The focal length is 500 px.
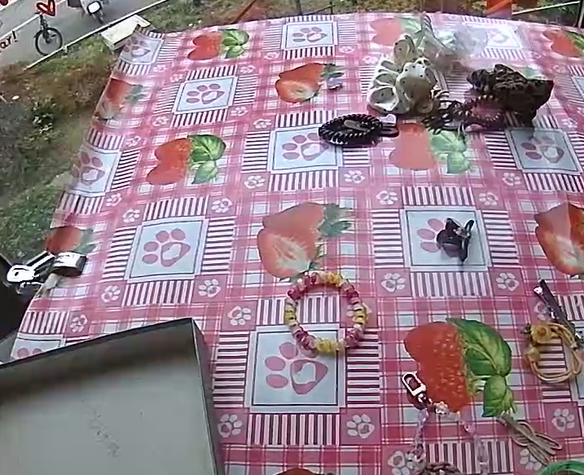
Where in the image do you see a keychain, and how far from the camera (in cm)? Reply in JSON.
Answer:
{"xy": [419, 393], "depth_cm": 36.1}

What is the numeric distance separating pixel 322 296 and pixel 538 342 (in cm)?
18.6

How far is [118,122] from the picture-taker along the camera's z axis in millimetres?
621

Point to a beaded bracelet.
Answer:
[327,322]

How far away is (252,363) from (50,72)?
64.7 cm

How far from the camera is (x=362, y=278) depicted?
0.430m

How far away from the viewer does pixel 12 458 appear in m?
0.359

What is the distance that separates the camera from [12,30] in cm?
66.6

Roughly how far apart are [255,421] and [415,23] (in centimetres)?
59.6

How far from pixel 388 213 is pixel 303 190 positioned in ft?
0.285

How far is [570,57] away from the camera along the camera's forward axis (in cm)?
62.1

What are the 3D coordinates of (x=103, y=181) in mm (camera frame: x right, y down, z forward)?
(-218, -73, 562)

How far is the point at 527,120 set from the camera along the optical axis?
53.6 cm

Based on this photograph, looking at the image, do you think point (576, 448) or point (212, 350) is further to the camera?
point (212, 350)

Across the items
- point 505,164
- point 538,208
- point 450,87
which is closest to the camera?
point 538,208

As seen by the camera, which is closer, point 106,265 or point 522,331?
point 522,331

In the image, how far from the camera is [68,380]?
39.4 centimetres

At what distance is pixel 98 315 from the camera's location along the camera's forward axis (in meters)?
0.446

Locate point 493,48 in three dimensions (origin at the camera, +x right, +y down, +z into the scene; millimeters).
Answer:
(274, -277, 636)
